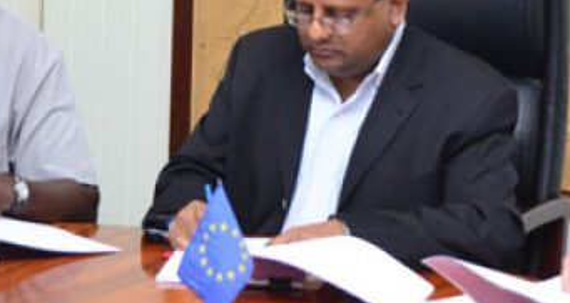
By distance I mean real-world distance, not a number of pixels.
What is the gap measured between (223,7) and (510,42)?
1485mm

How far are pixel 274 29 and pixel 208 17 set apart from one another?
142 cm

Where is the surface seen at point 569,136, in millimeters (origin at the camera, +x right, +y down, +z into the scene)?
(669, -35, 4104)

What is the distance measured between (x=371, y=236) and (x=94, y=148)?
7.48 feet

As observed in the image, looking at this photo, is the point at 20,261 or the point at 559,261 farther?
the point at 559,261

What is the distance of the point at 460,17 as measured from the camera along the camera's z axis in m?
3.20

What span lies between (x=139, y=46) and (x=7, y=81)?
5.30 ft

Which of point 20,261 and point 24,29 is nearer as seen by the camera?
point 20,261

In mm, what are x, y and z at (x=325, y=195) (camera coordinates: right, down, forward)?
(70, 75, 3034)

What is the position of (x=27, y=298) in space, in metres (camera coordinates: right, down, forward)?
(-0.37, 0.21, 2.52)

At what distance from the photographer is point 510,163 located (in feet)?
9.75

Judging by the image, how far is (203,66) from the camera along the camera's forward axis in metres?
4.65

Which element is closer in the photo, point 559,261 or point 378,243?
point 378,243

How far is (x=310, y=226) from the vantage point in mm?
2721

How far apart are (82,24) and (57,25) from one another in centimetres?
9

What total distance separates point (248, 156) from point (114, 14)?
5.95 feet

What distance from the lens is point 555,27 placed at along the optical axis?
3.19m

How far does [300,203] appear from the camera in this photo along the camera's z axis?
3.05 metres

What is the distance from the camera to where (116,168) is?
488 cm

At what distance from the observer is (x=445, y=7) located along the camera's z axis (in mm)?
3207

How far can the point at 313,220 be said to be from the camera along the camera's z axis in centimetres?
303
